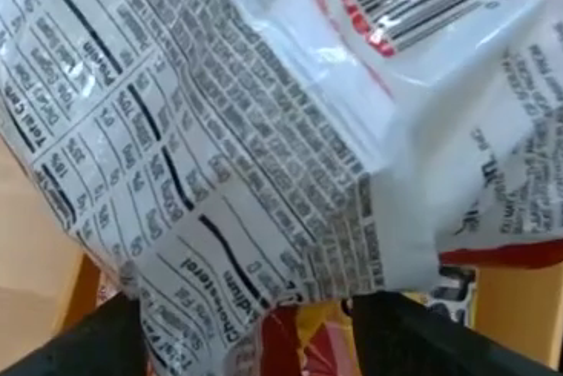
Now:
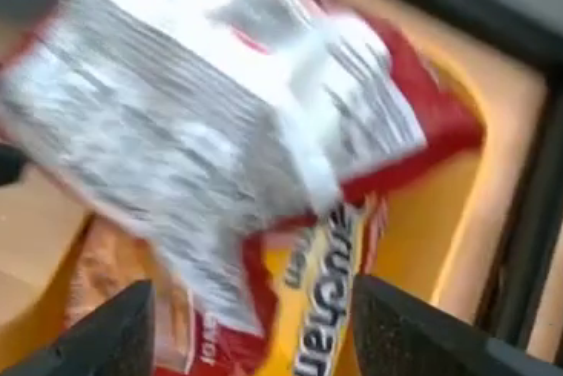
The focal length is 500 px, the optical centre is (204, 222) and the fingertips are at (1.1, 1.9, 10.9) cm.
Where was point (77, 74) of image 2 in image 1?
[67, 5]
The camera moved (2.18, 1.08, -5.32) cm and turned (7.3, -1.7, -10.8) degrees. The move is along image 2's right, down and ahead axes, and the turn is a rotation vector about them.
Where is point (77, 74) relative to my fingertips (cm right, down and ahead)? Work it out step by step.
Match in image 1: (67, 5)
Lens distortion: small
With the camera's turn undone = (67, 5) rotated by (-7.3, 1.7, 10.8) degrees = (124, 59)
Shift in x = 124 − 77 = 47 px
Pixels from centre = 124 − 204 = -80 px
Depth = (focal length × move right − pixels from centre × move ahead) ÷ shift = (500 × 2.18 − (-80) × (-5.32)) ÷ 47 = (1090 − 425.6) ÷ 47 = 664.4 ÷ 47 = 14.1 cm
Right of the camera = (x − centre x) × depth ÷ focal length = (77 − 204) × 14.1 ÷ 500 = -3.6 cm
Down from the camera = (y − centre y) × depth ÷ focal length = (74 − 222) × 14.1 ÷ 500 = -4.2 cm
Offset = (right, down, depth) − fingertips = (-3.6, -4.2, 14.1) − (1.1, 1.9, 10.9) = (-4.7, -6.1, 3.2) cm
Would closing now pinch that exact spot? no
